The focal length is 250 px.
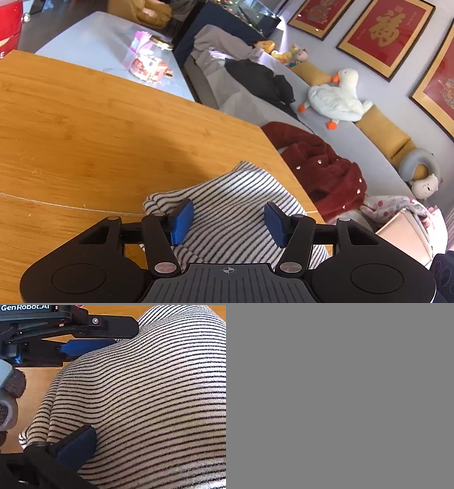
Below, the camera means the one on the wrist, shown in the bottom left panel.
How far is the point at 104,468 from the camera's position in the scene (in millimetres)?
120

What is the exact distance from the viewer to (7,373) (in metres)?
0.202

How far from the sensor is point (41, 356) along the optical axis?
0.248 m

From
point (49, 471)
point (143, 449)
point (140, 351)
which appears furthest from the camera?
point (140, 351)

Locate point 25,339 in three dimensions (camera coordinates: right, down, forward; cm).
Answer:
(-7.1, -4.2, 19.0)

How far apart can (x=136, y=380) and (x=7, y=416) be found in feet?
0.393

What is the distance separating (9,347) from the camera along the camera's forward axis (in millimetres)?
206

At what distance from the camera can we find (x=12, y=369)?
20.6cm

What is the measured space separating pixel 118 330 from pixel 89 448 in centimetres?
9.4

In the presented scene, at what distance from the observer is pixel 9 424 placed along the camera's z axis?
20.2cm

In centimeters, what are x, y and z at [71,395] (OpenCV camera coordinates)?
(-2.5, -0.1, 15.4)

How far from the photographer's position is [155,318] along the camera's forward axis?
0.178 meters

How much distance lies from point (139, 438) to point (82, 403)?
0.043 metres

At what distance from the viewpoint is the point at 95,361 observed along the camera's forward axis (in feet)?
0.564

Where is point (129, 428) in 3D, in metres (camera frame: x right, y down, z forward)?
(0.008, 0.015, 0.127)

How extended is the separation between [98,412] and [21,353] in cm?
12.3

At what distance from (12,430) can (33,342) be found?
12.2cm

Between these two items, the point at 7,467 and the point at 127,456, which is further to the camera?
the point at 127,456

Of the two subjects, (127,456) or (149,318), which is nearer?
(127,456)

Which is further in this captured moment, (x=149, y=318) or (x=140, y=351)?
(x=149, y=318)

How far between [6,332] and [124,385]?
0.098 m

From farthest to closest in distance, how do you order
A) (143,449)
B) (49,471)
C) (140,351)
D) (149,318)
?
(149,318)
(140,351)
(143,449)
(49,471)

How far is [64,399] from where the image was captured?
6.00 inches
